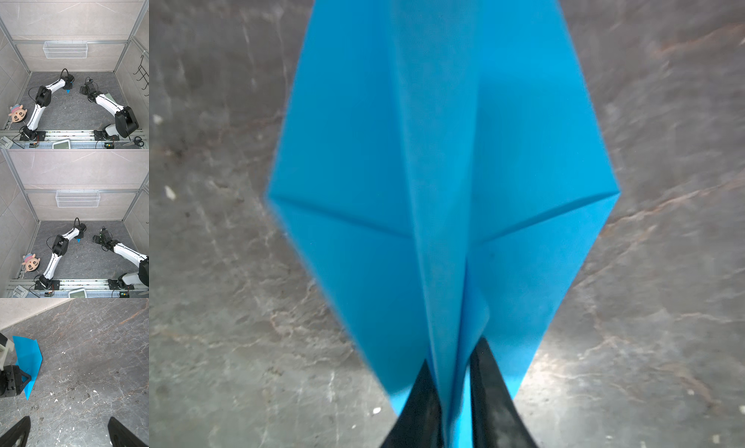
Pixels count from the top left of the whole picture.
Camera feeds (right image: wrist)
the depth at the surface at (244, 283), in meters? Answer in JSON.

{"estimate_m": 0.100}

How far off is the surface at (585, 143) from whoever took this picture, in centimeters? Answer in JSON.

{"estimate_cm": 8.3}

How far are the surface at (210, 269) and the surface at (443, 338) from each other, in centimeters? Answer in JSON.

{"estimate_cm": 9.2}

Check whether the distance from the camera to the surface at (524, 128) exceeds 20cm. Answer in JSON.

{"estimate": false}

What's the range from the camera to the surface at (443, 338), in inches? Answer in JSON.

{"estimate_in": 3.5}

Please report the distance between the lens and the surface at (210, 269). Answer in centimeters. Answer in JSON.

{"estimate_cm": 10.0}

